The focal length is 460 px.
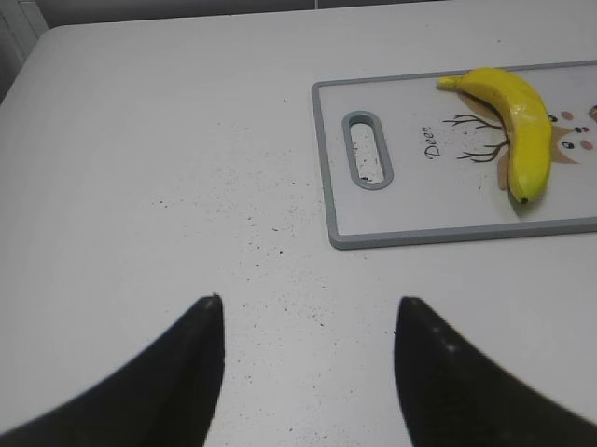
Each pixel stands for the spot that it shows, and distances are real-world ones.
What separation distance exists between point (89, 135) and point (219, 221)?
19.7 cm

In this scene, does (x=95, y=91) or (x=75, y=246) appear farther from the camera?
(x=95, y=91)

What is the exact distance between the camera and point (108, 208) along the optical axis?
17.07 inches

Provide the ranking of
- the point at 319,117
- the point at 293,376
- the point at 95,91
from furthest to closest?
the point at 95,91
the point at 319,117
the point at 293,376

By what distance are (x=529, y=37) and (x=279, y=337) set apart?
0.49 meters

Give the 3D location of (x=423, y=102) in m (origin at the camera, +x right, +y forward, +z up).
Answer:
(0.132, 0.498, 0.116)

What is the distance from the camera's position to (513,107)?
0.44 meters

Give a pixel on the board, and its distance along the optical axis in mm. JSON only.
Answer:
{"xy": [410, 205], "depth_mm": 411}

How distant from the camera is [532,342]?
1.103 ft

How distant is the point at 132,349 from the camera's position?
34.6 centimetres

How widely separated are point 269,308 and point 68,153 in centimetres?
28.5

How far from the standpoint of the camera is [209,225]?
41.5 cm

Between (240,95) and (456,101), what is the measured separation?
0.24m

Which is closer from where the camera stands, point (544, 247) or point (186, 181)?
point (544, 247)

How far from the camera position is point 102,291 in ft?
1.24

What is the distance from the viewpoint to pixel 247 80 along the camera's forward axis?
21.59 inches

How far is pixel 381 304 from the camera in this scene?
360 mm

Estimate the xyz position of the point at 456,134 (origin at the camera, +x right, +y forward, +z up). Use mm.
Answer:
(156, 465, 76)
